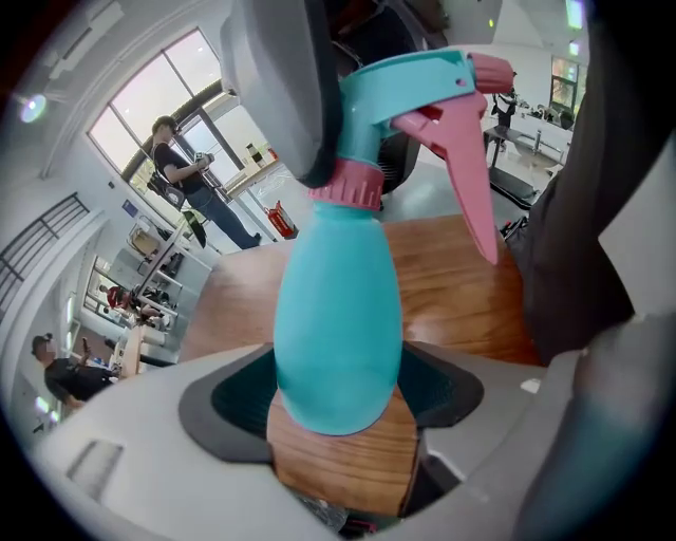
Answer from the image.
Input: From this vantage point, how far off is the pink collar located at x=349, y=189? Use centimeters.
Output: About 5.7 cm.
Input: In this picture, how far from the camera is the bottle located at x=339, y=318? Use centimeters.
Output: About 7.5 cm.
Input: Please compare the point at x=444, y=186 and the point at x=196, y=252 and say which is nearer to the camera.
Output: The point at x=444, y=186.
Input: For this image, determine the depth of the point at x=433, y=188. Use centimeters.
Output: About 144.5 cm.
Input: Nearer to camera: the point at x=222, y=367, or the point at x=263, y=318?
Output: The point at x=222, y=367.
